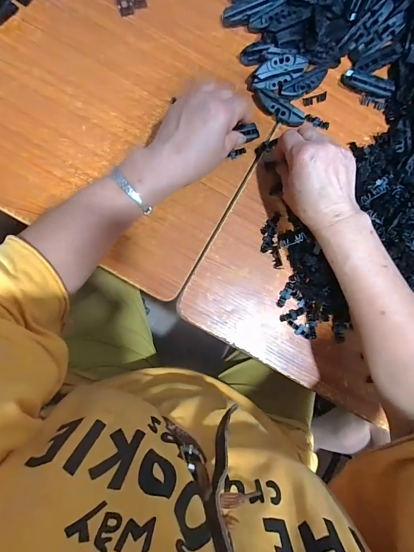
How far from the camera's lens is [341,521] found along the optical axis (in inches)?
9.00

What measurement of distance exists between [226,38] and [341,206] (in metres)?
0.302

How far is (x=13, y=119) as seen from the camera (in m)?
0.387

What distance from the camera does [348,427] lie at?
0.645 metres

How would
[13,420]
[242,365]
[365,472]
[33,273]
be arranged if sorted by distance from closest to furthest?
[13,420], [33,273], [365,472], [242,365]

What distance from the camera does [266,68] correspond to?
39.5 centimetres

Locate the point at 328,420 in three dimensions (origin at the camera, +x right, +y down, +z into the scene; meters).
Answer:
(0.270, 0.320, 0.680)

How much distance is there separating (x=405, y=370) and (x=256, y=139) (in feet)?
1.047

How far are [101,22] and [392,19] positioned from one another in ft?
1.261

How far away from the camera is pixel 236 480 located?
0.837ft

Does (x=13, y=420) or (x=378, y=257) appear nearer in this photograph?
(x=13, y=420)

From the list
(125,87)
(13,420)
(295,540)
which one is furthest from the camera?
(125,87)

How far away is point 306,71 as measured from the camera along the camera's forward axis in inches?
15.95

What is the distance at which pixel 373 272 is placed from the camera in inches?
11.64

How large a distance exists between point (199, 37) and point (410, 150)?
327mm

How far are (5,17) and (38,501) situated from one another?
0.540 meters

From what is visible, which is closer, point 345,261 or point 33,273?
point 33,273

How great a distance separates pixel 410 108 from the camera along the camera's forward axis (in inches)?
16.27

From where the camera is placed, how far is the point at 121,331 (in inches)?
19.32

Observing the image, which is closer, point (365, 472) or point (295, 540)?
point (295, 540)

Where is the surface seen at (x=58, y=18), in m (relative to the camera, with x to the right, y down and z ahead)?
(-0.200, -0.346, 0.412)

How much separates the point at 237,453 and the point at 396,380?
0.160 meters

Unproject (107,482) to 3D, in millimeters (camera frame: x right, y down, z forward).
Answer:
(-65, 135, 201)
